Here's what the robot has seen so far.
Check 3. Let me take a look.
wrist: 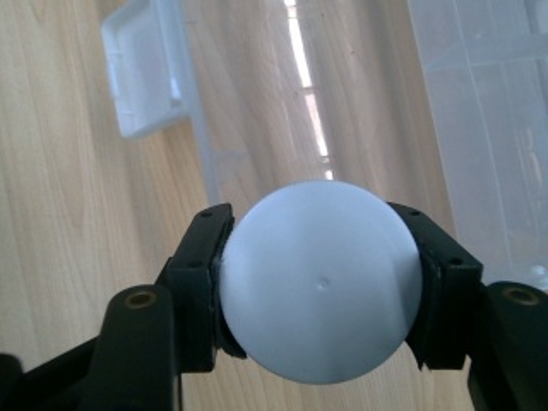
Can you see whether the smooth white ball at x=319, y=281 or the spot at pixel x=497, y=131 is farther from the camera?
That would be the spot at pixel x=497, y=131.

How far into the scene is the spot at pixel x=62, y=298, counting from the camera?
It's roughly 24.5 cm from the lens.

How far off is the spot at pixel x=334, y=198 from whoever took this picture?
8.0 cm or so.

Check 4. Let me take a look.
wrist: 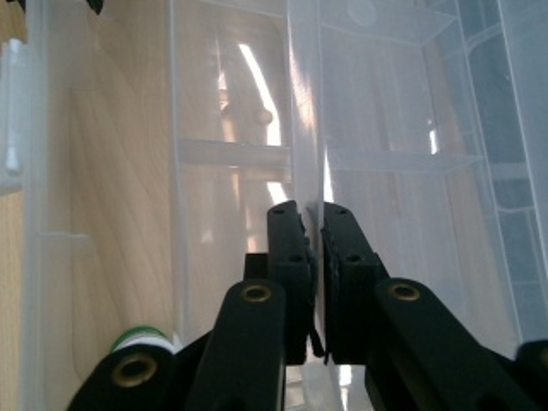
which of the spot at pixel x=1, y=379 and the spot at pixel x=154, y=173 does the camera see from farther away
the spot at pixel x=154, y=173

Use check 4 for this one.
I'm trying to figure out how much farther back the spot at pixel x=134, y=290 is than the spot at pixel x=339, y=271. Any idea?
The spot at pixel x=134, y=290 is farther by 17.6 cm.

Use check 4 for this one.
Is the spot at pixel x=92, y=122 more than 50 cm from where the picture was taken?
Nope.

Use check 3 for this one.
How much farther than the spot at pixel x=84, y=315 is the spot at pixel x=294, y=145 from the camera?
Roughly 3.9 cm.

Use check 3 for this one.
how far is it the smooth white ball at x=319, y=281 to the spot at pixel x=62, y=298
Just about 23.0 cm.

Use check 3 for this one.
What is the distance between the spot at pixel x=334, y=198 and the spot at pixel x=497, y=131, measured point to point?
I'd say 31.3 cm.

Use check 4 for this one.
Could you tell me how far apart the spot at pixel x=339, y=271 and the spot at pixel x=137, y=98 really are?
That's roughly 25.5 cm.

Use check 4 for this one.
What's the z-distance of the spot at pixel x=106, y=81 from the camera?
About 27.8 cm from the camera.

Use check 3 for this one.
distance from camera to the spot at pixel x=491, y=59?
Its depth is about 32.9 cm.

